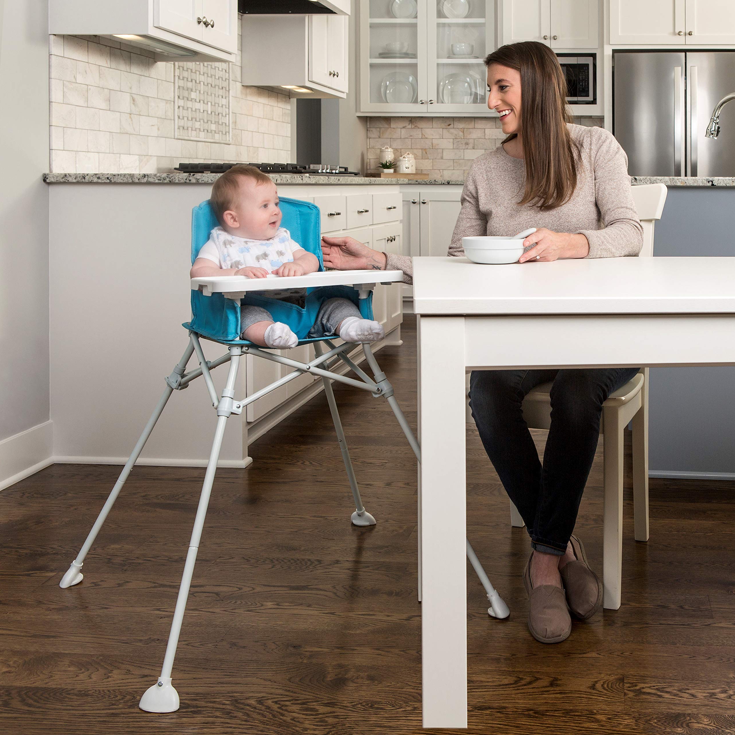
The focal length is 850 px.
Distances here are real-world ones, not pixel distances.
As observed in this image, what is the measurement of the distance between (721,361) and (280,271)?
79cm

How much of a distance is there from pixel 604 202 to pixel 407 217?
4.25 metres

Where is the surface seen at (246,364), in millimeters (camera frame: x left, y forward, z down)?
(405, 2838, -10)

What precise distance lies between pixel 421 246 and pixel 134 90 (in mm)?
3123

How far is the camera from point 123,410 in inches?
109

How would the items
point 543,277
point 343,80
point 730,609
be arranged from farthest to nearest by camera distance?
1. point 343,80
2. point 730,609
3. point 543,277

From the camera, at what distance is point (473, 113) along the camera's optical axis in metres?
6.24

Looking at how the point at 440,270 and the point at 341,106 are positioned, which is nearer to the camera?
the point at 440,270

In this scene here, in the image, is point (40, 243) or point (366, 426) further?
point (366, 426)

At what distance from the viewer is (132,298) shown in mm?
2719

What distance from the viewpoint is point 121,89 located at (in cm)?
312

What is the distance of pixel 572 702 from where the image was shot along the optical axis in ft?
4.50

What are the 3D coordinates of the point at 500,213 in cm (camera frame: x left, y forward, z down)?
(-30, 193, -35)

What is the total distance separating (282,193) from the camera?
9.57ft

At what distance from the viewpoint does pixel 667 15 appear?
5.71 metres

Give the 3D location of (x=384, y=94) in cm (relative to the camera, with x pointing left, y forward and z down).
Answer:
(-13, 630, -203)

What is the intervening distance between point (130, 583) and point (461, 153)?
17.4 feet

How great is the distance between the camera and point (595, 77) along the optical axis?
5.97 m

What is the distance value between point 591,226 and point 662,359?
0.83 meters

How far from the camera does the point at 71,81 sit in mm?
2793

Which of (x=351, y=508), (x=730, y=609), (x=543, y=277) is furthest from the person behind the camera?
(x=351, y=508)

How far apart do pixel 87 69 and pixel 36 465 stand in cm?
134
